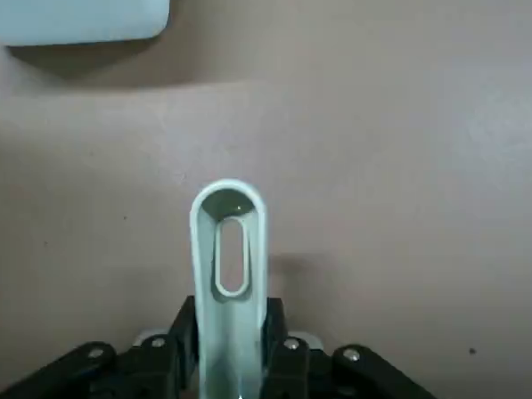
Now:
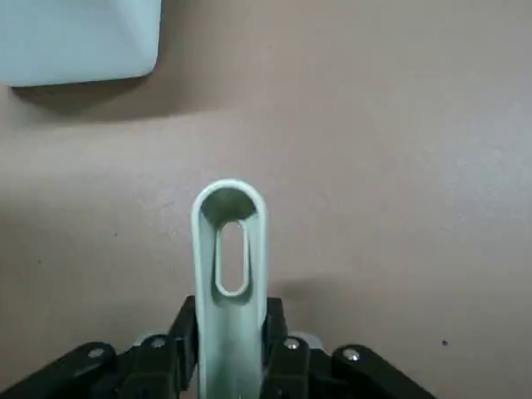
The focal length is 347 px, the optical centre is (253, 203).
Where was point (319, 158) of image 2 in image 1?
[342, 141]
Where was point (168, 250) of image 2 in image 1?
[177, 234]
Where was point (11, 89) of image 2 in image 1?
[8, 48]
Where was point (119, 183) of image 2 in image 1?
[126, 159]
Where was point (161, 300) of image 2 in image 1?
[169, 286]
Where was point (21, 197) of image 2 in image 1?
[23, 169]
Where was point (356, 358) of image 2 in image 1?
on the gripper
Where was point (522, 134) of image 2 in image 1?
out of view
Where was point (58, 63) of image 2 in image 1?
[57, 22]
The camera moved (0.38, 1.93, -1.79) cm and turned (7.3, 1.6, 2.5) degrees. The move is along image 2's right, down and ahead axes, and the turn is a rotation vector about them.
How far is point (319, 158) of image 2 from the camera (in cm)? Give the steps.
Same point in image 1: (342, 141)
Lens distortion: small
Corrected for the turn = (342, 141) rotated by (-7.3, -1.6, -2.5) degrees = (329, 183)
Shift in y = 183 − 158 = 25 px
Pixels from centre = 183 − 203 = -20 px
Depth = (focal length × move down − pixels from centre × move ahead) / shift = (347 × 1.93 − (-20) × (-1.79)) / 25 = (669.71 − 35.8) / 25 = 633.91 / 25 = 25.4 cm
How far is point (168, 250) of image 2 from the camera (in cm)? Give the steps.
Same point in image 1: (177, 234)
Lens distortion: small
Corrected for the turn = (177, 234) rotated by (-7.3, -1.6, -2.5) degrees = (168, 283)
Shift in y = 283 − 250 = 33 px
Pixels from centre = 283 − 203 = 80 px
Depth = (focal length × move down − pixels from centre × move ahead) / shift = (347 × 1.93 − 80 × (-1.79)) / 33 = (669.71 − (-143.2)) / 33 = 812.91 / 33 = 24.6 cm
